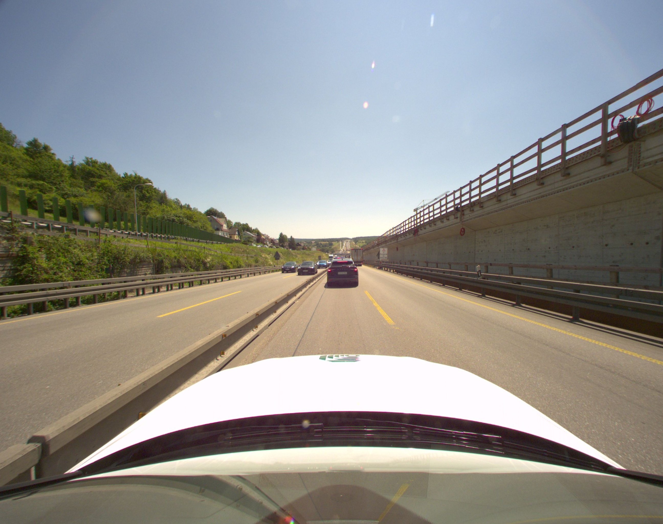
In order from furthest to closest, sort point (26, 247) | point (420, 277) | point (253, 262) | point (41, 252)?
point (253, 262), point (420, 277), point (41, 252), point (26, 247)

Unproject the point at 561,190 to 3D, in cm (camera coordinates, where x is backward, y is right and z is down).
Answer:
(-926, 842, -256)

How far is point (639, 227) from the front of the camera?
25.3 ft

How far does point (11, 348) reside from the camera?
4.59 m

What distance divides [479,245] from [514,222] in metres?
3.54

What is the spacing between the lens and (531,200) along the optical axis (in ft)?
35.4

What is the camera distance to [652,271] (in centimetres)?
628

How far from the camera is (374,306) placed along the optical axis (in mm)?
7985

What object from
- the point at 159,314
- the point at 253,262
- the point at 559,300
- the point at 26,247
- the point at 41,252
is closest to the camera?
the point at 559,300

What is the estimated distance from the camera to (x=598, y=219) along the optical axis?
8923 mm

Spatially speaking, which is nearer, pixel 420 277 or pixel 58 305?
pixel 58 305

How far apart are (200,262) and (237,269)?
23.5 ft

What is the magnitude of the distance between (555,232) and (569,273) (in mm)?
1833

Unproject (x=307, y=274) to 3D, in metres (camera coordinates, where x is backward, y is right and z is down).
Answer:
(-27.61, -3.24, 1.52)

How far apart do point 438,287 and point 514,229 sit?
5.29 metres

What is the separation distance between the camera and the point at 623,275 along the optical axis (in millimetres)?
8147

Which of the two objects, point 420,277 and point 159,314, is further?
point 420,277

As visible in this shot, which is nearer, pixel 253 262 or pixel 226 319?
pixel 226 319

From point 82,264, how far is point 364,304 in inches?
458

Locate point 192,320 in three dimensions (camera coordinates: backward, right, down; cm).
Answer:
(-662, -383, 158)

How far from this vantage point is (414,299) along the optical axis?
9.23 m

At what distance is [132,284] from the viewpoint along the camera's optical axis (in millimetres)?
11238

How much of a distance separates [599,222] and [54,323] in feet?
56.3
